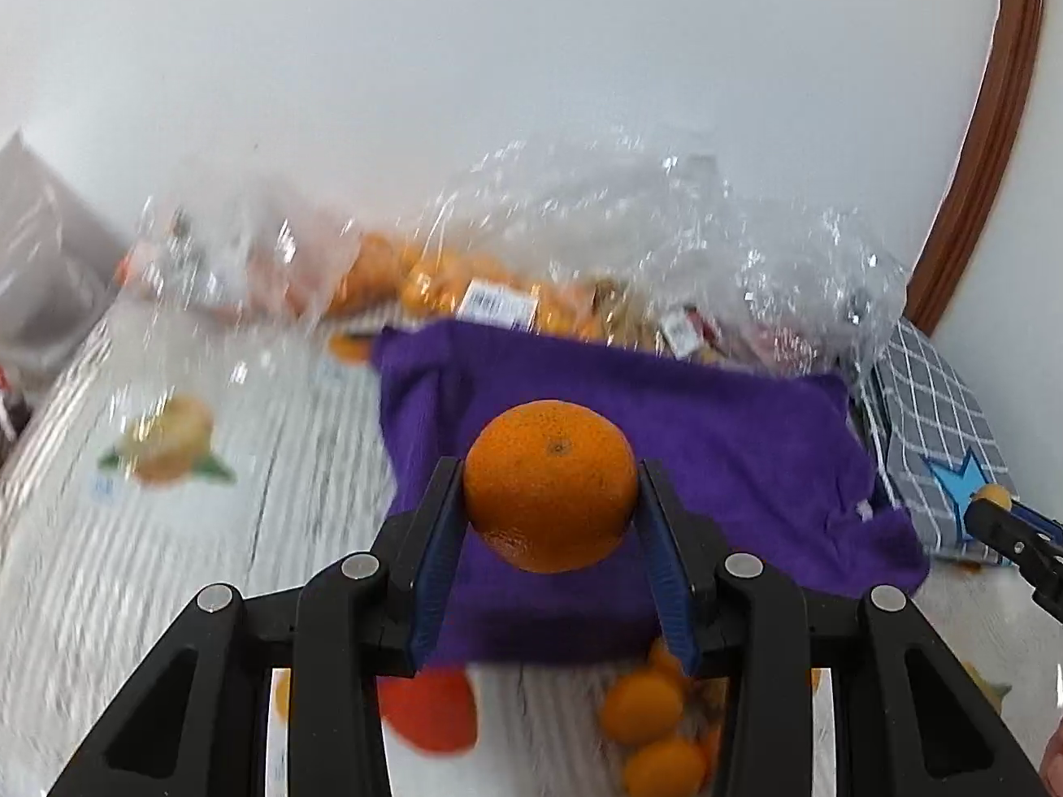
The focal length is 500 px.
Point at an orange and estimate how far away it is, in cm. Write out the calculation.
Position in the image: (551, 489)
Edge pixels: (463, 487), (637, 487)
Span in the image = 637 - 463 = 174 px
True span: about 3.9 cm
Distance from the camera = focal length * true span / span in the image = 500 * 3.9 / 174 = 11.2 cm
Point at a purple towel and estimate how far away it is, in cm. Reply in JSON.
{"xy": [763, 456], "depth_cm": 35.2}
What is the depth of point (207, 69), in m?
0.33
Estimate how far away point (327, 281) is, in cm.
32.7
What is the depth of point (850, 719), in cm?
5.0
